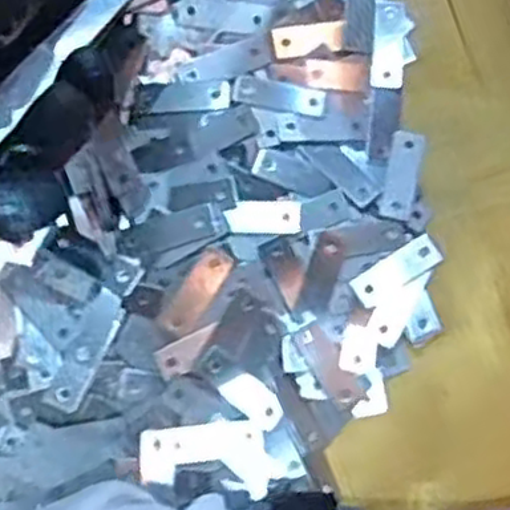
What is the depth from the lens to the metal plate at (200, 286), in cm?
31.4
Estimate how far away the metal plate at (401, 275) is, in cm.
32.1
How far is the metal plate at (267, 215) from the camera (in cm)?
32.2
